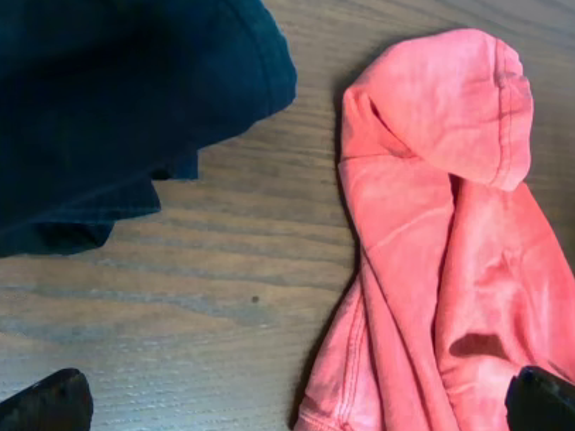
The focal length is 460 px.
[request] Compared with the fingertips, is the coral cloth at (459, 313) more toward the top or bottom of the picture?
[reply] top
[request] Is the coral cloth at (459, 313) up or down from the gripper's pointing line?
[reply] down
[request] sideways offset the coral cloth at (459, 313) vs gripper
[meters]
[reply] right: 0.089m
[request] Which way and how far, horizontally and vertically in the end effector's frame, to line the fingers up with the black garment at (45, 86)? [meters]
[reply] left: 0.067m, up: 0.053m
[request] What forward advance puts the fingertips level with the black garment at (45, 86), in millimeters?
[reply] roughly 54mm
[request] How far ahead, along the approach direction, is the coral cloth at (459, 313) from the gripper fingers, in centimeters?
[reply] roughly 14.1cm
